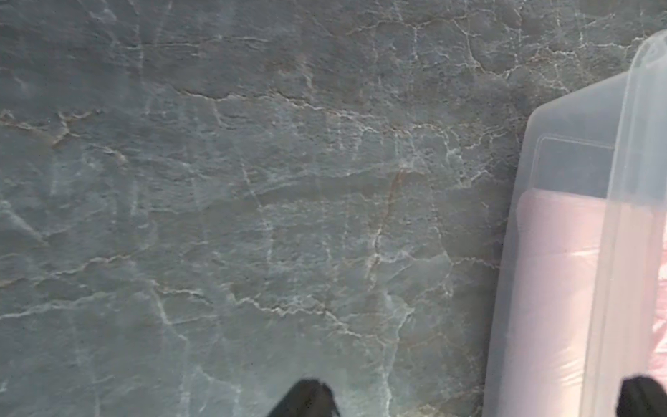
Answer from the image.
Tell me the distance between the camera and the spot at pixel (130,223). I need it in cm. The camera is 18.4 cm from the spot at pixel (130,223).
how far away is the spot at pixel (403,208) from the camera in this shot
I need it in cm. Roughly 19.5 cm.
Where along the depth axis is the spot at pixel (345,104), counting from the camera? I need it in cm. Maybe 18.8 cm.
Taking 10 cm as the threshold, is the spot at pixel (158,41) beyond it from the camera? Yep
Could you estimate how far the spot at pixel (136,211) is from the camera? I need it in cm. Looks like 18.4 cm.
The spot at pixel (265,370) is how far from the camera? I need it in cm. It's roughly 19.4 cm from the lens.
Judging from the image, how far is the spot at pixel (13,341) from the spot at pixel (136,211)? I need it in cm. ~4.7 cm
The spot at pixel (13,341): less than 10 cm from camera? Nope
